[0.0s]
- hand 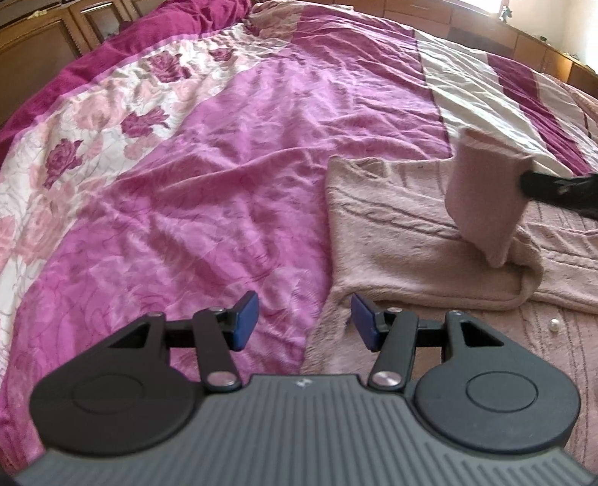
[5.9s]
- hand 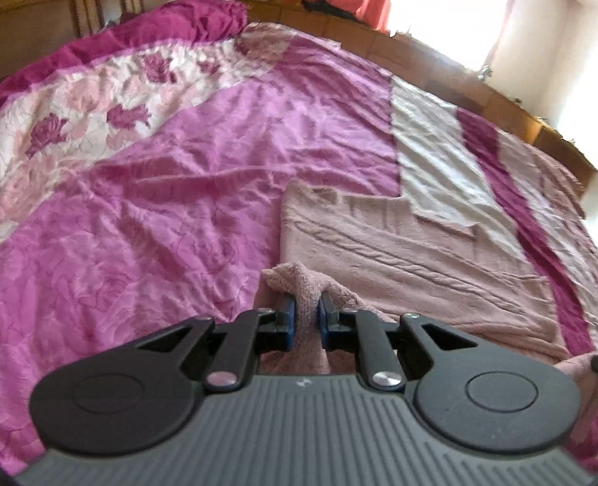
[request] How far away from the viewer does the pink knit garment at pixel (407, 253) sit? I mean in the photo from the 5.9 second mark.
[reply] approximately 0.317 m
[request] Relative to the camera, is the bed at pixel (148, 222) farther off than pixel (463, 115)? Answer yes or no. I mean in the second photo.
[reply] no
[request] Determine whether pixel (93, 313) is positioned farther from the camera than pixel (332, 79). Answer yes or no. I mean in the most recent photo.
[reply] no
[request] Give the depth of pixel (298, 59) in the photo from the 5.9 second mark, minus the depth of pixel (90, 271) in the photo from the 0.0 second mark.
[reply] 0.618 m
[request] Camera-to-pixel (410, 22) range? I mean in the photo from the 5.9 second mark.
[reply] approximately 1.888 m
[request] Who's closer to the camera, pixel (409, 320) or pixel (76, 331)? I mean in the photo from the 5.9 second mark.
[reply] pixel (409, 320)
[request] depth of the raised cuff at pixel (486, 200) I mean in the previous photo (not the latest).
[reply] approximately 0.178 m
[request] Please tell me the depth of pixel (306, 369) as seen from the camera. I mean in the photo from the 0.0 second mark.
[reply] approximately 0.165 m
